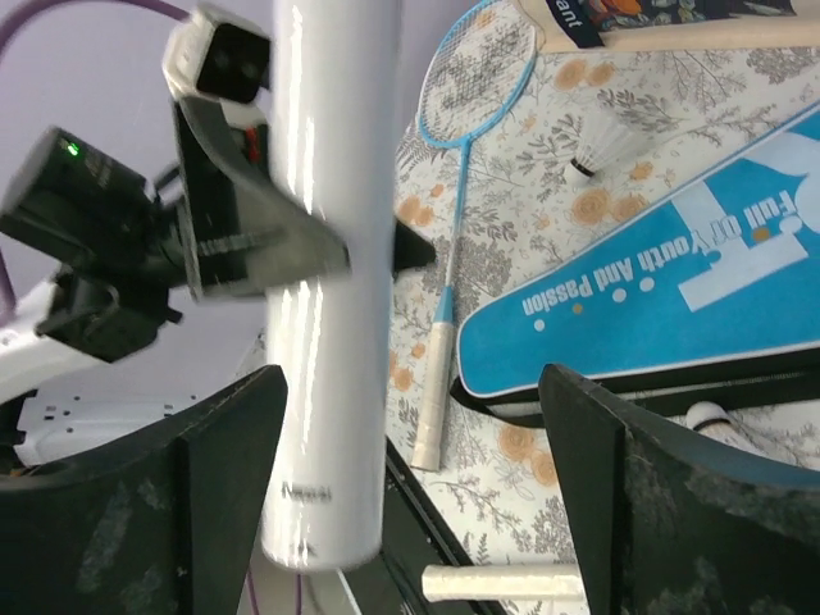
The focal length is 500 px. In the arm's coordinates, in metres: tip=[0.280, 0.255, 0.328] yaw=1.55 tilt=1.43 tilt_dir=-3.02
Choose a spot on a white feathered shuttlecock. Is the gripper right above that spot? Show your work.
White feathered shuttlecock: pixel (607, 140)
Spot straight below the gripper: (717, 495)
Gap right in the picture ≈ 0.004 m
Gap up in the picture ≈ 0.301 m
Picture right, in the arm's axes = (cos(yaw), sin(yaw)) = (cos(1.55), sin(1.55)) = (0.021, 1.000)
Picture up, in the arm's axes = (-sin(yaw), cos(yaw)) = (-1.000, 0.021)
Move = gap right × picture right + gap up × picture up = 0.004 × (0.021, 1.000) + 0.301 × (-1.000, 0.021) = (-0.301, 0.010) m
Goal = tip + move = (0.280, 0.255) + (-0.301, 0.010) = (-0.021, 0.265) m
Distance to move = √((-0.301)² + 0.010²) = 0.301 m
Lined up (within 0.02 m)? 0.301 ≥ 0.02, so no
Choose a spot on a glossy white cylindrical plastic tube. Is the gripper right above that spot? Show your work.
Glossy white cylindrical plastic tube: pixel (335, 64)
Spot straight below the gripper: (717, 495)
Gap right in the picture ≈ -0.027 m
Gap up in the picture ≈ 0.150 m
Picture right, in the arm's axes = (cos(yaw), sin(yaw)) = (cos(1.55), sin(1.55)) = (0.021, 1.000)
Picture up, in the arm's axes = (-sin(yaw), cos(yaw)) = (-1.000, 0.021)
Move = gap right × picture right + gap up × picture up = -0.027 × (0.021, 1.000) + 0.150 × (-1.000, 0.021) = (-0.151, -0.024) m
Goal = tip + move = (0.280, 0.255) + (-0.151, -0.024) = (0.129, 0.231) m
Distance to move = √((-0.151)² + (-0.024)²) = 0.153 m
Lined up (within 0.02 m)? 0.153 ≥ 0.02, so no
